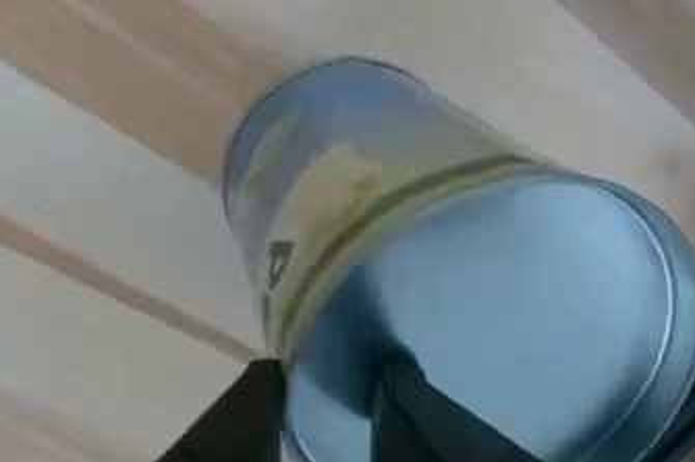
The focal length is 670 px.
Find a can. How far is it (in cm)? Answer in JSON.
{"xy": [436, 249], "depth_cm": 10.0}
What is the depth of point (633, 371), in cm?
11.5
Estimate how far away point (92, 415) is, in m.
0.200
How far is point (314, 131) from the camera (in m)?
0.129
